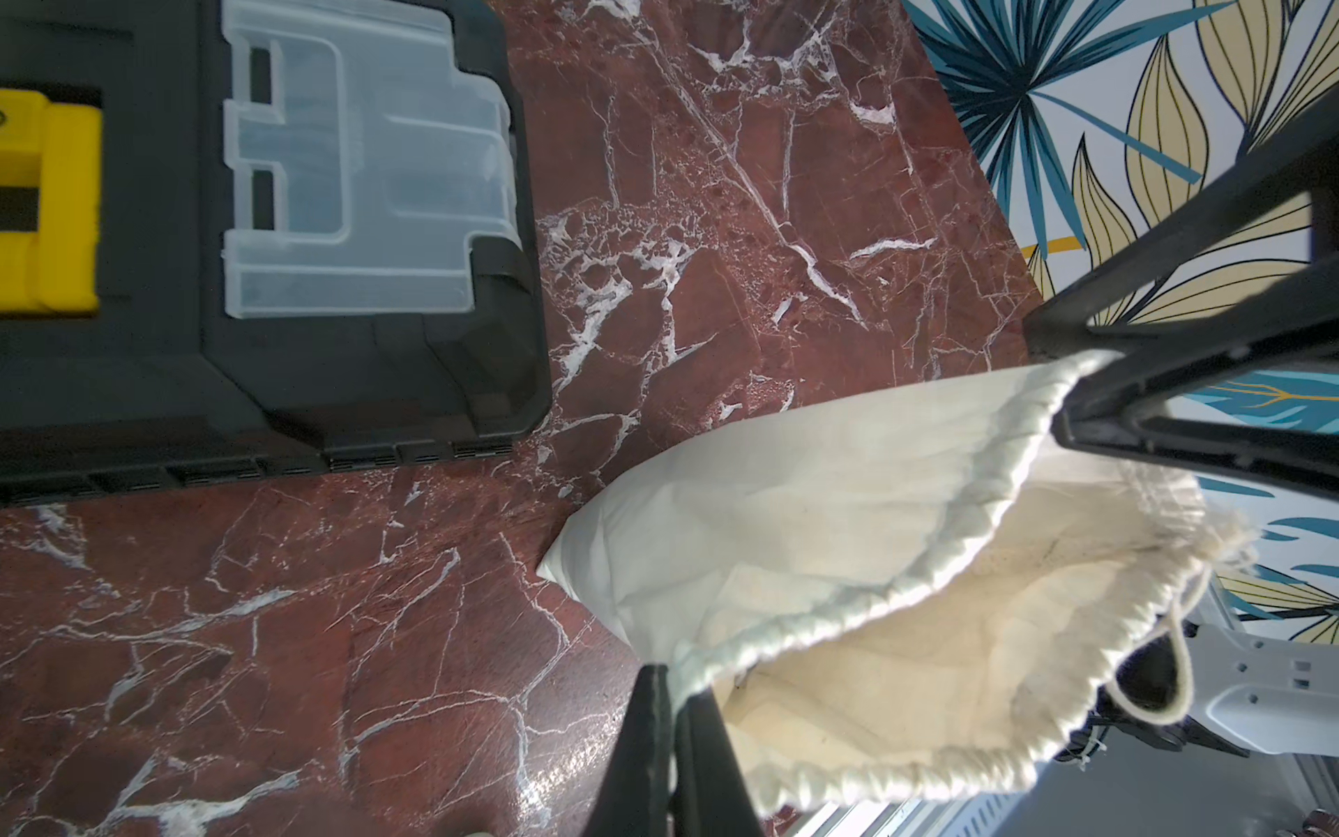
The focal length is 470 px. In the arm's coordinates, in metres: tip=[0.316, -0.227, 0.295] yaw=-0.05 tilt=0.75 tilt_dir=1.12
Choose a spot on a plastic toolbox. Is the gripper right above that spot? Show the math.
Plastic toolbox: at (314, 323)
Where the gripper would land: (545, 567)
Gap right in the image ≈ -0.102 m
Gap up in the image ≈ 0.097 m
Image right, in the arm's axes = (cos(yaw), sin(yaw)) = (cos(-0.05), sin(-0.05)) = (0.999, -0.050)
Image up, in the arm's axes = (-sin(yaw), cos(yaw)) = (0.050, 0.999)
Move = gap right × image right + gap up × image up = -0.102 × (0.999, -0.050) + 0.097 × (0.050, 0.999) = (-0.097, 0.102) m
Target = tip + move = (0.316, -0.227) + (-0.097, 0.102) = (0.219, -0.125) m
Distance to move = √((-0.097)² + 0.102²) = 0.141 m
Lined up (within 0.02 m)? 0.141 ≥ 0.02, so no
